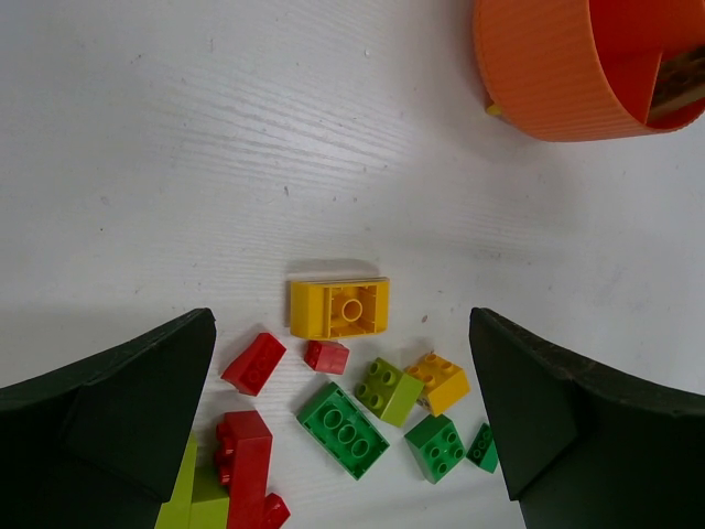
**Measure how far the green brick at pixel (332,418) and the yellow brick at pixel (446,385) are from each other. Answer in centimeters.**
7.7 centimeters

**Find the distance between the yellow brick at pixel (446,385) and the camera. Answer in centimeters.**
27.9 centimeters

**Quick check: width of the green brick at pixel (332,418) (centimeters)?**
3.1 centimeters

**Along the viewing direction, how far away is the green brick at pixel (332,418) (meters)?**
0.270 meters

